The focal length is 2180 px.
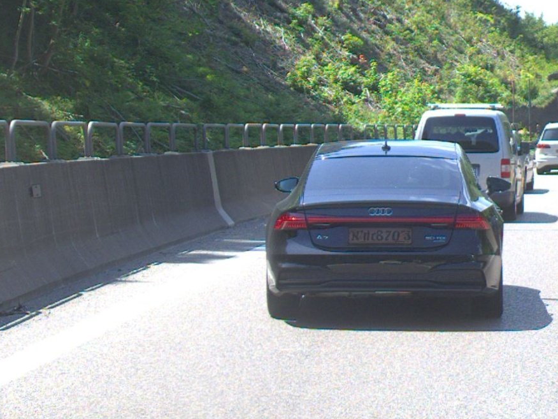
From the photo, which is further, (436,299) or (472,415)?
(436,299)

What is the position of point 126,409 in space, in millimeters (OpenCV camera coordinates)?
(-807, 1052, 11600)

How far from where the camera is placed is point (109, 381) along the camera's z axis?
13.0 meters

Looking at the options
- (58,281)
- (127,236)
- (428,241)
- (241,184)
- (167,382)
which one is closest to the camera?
(167,382)

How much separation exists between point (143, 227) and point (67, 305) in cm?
642

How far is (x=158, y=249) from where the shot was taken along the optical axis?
24876mm

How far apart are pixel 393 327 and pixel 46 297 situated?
11.7ft

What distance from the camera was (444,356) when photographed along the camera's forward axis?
572 inches

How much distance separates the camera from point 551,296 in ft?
64.0

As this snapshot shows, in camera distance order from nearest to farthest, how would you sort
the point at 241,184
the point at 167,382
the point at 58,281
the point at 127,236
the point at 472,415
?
the point at 472,415
the point at 167,382
the point at 58,281
the point at 127,236
the point at 241,184

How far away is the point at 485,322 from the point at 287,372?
3772 mm

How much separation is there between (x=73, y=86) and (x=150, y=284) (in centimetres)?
5761

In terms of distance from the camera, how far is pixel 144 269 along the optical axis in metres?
22.9

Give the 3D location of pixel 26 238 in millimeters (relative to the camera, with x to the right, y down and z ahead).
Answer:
(-2200, 256, 19060)

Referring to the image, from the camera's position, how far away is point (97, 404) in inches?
468

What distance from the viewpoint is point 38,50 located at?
7678cm

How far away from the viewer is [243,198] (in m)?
32.9

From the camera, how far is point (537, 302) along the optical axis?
61.6 feet

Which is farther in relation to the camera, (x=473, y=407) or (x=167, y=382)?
(x=167, y=382)

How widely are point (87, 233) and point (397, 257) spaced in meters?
6.34

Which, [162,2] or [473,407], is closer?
[473,407]

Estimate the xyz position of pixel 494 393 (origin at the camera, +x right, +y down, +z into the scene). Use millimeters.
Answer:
(1222, 1032, 12356)

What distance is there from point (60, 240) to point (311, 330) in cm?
477
